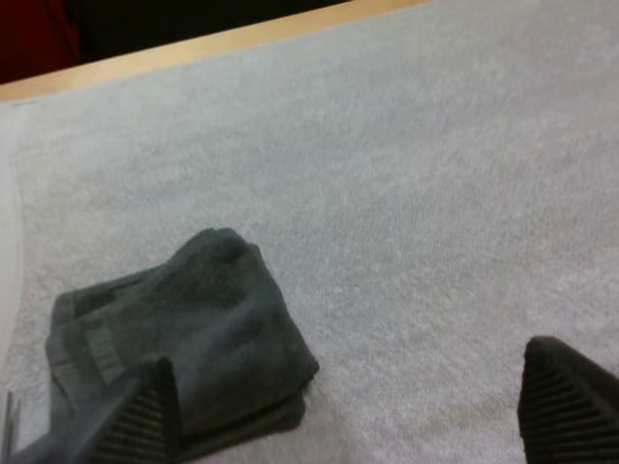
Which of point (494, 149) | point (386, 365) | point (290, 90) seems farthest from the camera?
point (290, 90)

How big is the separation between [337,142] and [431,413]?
0.910ft

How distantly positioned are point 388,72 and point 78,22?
0.899 meters

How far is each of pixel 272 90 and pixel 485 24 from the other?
24.7cm

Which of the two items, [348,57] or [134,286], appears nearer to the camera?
[134,286]

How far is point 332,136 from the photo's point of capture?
55.7 cm

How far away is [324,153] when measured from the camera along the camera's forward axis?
0.542 meters

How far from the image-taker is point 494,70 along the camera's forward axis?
23.33 inches

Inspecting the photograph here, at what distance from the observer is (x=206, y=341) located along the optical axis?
14.31 inches

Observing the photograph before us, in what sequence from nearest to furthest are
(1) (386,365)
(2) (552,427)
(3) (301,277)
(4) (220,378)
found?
(2) (552,427), (4) (220,378), (1) (386,365), (3) (301,277)

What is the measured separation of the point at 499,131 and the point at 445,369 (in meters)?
0.248

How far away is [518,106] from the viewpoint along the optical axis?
549 mm

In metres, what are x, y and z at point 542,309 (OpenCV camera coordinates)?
(0.150, 0.046, 0.403)

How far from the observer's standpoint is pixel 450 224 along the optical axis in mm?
464

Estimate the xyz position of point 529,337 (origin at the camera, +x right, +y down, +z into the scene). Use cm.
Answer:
(13.6, 6.2, 38.8)

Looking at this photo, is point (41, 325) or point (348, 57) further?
point (348, 57)

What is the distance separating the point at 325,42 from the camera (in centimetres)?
67.0

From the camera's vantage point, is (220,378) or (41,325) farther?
(41,325)

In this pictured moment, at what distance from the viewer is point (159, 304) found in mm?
404

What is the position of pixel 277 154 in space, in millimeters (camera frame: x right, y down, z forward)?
(-41, -83, 549)

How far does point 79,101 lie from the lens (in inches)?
25.52

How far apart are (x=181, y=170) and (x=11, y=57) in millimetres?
787

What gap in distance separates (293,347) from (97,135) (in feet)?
1.203
